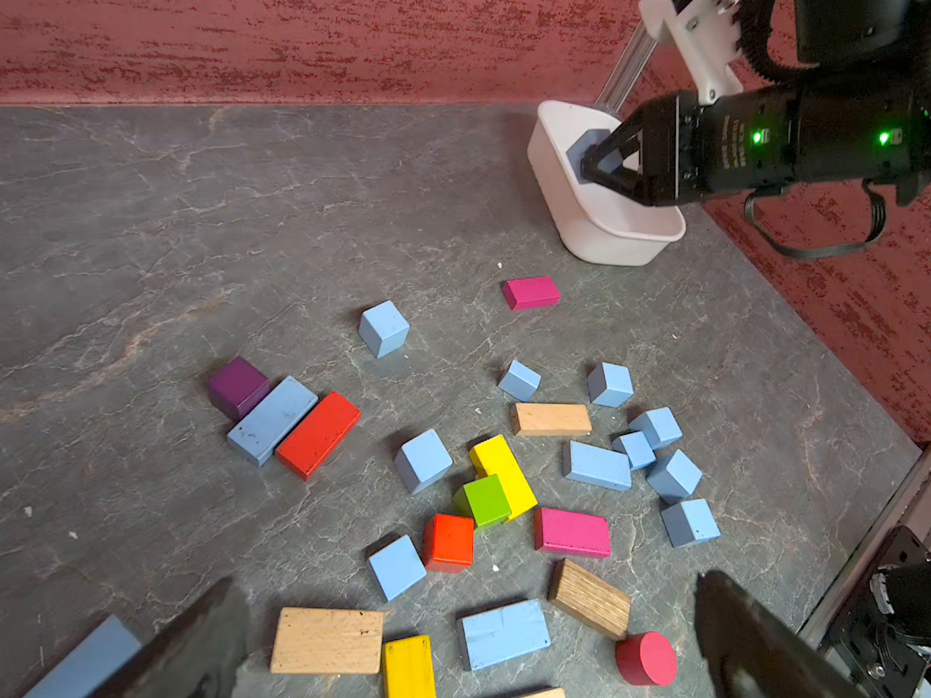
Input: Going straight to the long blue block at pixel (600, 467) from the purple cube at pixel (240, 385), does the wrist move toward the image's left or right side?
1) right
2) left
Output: 1
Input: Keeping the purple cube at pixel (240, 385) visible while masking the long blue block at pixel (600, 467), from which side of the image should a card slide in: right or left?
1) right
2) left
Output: 1
